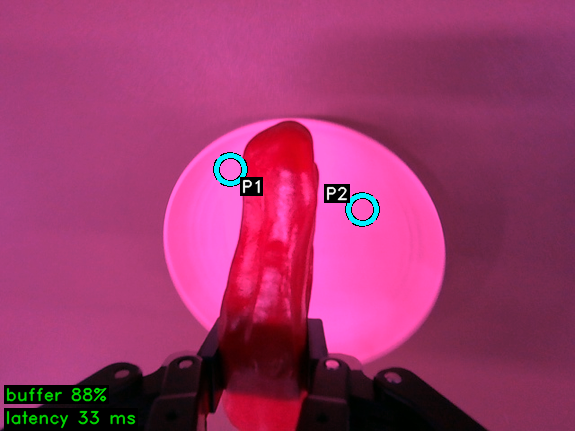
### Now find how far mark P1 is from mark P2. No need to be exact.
~10 centimetres

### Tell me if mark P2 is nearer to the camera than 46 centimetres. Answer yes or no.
yes

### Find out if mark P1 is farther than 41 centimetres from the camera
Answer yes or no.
no

